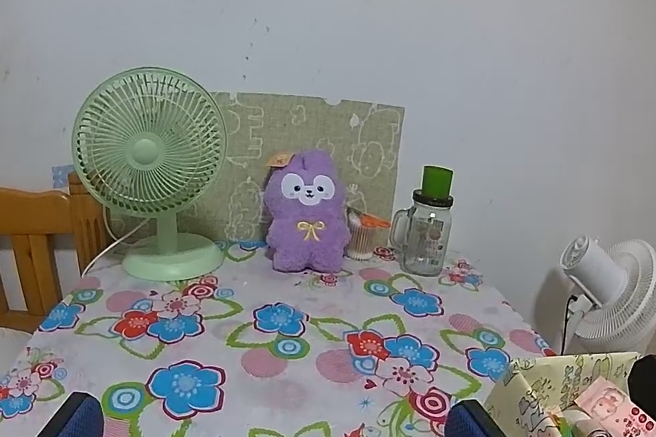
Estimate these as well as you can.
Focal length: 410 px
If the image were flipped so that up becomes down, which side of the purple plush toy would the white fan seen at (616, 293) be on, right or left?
Right
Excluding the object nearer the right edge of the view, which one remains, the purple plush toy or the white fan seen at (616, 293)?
The purple plush toy
